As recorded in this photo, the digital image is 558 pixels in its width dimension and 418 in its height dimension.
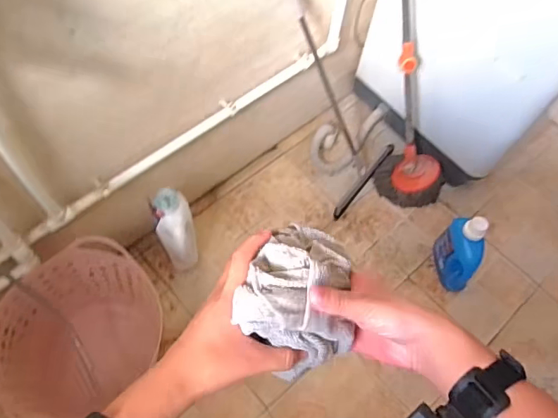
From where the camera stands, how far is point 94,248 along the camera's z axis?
1194 mm

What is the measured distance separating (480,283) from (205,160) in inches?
36.77

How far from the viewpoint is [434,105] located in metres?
1.511

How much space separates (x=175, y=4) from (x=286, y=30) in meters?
0.371

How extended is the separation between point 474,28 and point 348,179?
60.9cm

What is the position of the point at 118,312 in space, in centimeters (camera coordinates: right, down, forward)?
(-49.5, 32.1, 150.7)

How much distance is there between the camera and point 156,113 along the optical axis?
1180mm

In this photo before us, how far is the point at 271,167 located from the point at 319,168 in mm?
167

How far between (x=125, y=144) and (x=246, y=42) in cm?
38.8

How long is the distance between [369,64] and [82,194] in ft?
3.342

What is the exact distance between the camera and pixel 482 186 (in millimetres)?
1660

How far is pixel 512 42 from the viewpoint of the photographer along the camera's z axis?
1190 millimetres

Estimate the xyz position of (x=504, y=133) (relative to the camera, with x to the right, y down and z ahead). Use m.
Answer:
(0.642, -0.215, 1.386)

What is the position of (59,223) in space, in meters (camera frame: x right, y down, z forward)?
(-0.508, 0.033, 1.129)

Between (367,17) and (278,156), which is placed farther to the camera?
(278,156)

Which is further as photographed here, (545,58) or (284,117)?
(284,117)

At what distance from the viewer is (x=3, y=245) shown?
106.0 centimetres

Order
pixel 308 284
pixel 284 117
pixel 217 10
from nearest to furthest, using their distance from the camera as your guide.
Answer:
pixel 308 284
pixel 217 10
pixel 284 117

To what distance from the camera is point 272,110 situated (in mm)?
1494

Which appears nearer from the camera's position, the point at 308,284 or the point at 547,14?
the point at 308,284

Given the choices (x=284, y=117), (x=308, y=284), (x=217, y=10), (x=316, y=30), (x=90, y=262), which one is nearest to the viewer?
(x=308, y=284)

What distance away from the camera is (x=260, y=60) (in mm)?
1301

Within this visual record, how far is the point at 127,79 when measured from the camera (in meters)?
1.034
